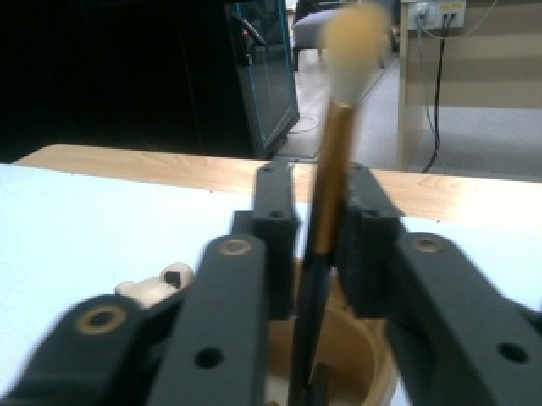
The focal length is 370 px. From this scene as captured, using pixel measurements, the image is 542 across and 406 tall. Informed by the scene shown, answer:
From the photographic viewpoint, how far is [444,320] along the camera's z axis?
54mm

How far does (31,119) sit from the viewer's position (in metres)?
1.227

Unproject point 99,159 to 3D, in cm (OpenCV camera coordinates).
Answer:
(-23.6, -6.0, 51.4)

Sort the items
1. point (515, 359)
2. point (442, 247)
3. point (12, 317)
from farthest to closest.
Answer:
point (12, 317) > point (442, 247) > point (515, 359)

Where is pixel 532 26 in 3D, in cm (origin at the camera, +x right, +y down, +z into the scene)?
(79.9, -54.1, 108.6)

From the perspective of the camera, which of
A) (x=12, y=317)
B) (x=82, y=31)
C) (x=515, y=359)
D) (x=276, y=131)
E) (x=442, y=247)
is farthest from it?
(x=276, y=131)

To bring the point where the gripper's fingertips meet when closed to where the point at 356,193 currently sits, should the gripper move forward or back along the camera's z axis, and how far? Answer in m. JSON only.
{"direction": "back", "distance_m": 0.023}

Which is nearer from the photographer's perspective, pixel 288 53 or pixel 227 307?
pixel 227 307

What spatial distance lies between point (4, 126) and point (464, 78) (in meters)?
1.511

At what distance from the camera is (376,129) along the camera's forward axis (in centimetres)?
203.4

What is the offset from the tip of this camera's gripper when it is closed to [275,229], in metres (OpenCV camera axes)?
(-0.012, -0.001, -0.031)

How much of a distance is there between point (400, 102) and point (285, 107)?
740 millimetres

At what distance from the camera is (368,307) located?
8.4 centimetres

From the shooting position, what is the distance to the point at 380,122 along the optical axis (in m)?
2.101

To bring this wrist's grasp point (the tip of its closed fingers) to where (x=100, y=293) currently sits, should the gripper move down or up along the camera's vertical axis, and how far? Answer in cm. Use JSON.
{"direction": "down", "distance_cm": 5.7}

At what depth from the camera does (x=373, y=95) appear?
2.501 m

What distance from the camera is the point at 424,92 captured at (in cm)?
132.2

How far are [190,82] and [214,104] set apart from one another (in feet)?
0.421

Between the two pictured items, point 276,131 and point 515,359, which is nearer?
point 515,359

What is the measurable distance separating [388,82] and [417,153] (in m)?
1.211

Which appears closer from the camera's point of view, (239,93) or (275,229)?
(275,229)

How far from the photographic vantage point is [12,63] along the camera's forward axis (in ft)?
3.781

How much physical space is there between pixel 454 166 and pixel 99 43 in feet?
4.982

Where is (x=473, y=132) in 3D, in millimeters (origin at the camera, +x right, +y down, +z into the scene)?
(1038, -361, 1841)

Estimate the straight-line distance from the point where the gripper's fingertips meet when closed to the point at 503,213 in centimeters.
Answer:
24.3

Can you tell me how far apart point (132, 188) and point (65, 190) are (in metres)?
0.083

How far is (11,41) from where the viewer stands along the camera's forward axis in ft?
3.738
